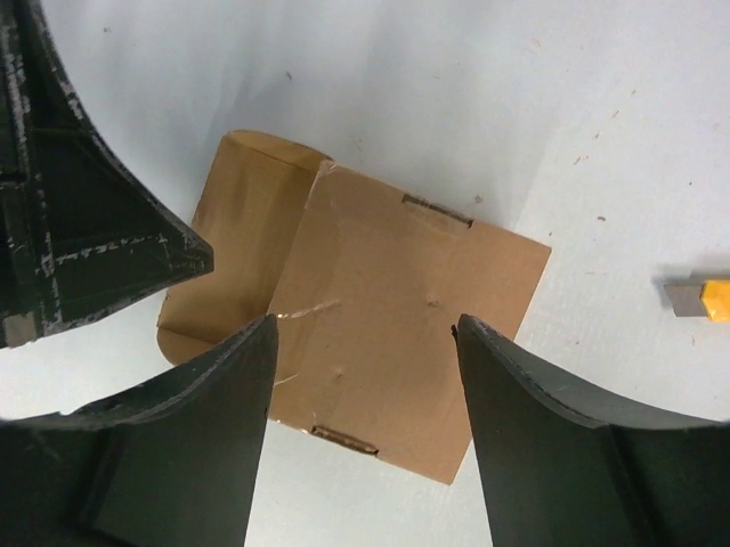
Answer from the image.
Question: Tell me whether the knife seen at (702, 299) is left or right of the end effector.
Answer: right

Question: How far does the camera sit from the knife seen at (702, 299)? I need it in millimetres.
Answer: 234

